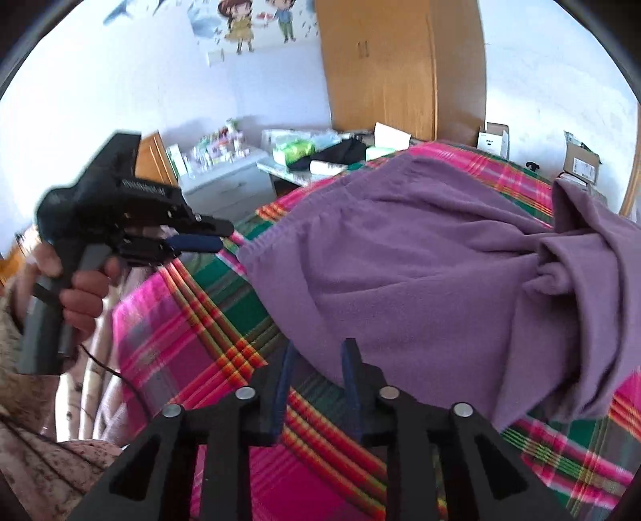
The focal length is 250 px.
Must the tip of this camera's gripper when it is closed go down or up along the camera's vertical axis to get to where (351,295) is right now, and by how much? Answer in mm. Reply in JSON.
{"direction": "up", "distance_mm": 27}

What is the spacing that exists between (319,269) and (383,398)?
0.14 meters

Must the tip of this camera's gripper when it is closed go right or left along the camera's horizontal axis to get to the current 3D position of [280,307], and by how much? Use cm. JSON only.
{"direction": "left", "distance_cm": 3.0}

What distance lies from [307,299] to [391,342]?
69mm

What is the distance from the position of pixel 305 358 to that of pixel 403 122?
3.932 ft

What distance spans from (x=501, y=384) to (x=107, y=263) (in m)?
0.29

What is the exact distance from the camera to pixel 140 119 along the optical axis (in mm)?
827

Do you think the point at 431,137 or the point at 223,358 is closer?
the point at 223,358

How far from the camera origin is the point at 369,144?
838mm

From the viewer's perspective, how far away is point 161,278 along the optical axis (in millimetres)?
255

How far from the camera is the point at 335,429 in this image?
0.13 metres

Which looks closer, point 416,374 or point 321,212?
point 416,374

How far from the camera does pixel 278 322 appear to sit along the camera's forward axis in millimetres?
184

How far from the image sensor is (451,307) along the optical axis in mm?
155

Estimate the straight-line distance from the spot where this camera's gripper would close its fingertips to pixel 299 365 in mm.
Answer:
42

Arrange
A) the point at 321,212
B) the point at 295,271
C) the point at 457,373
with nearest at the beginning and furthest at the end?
the point at 457,373 → the point at 295,271 → the point at 321,212

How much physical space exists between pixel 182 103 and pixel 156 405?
142.6 centimetres

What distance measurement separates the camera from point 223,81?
0.95 m

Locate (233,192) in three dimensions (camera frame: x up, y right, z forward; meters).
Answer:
(0.373, -0.353, 0.946)

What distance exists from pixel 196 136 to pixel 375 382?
1.47 meters

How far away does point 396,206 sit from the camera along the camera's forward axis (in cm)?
25.2

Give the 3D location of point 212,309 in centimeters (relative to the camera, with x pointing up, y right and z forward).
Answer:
(-2.5, -9.6, 20.9)

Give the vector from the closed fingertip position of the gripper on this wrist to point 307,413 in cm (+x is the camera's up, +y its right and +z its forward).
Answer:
(-4.6, -0.8, 1.0)

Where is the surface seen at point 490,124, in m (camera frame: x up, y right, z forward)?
(0.904, 0.995, 0.936)

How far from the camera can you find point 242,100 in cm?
107.9

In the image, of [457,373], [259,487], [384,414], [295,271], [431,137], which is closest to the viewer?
[384,414]

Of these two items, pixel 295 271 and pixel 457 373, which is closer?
pixel 457 373
